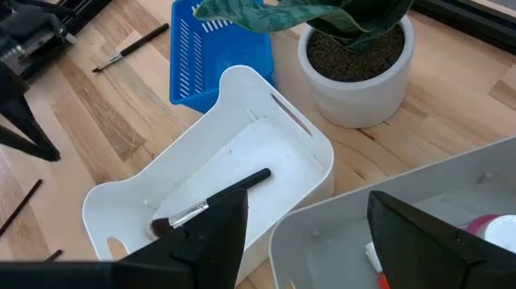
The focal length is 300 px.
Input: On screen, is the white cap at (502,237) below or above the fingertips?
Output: The white cap at (502,237) appears below the fingertips in the photo.
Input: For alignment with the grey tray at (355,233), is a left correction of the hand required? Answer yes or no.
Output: no
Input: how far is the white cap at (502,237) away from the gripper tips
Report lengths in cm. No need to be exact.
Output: Looks like 11 cm.
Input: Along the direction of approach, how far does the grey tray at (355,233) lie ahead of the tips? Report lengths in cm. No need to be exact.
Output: 12 cm ahead.
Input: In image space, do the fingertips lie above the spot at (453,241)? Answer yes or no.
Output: Yes.
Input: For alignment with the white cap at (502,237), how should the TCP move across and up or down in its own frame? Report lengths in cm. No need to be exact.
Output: Shift 10 cm right and 4 cm down.
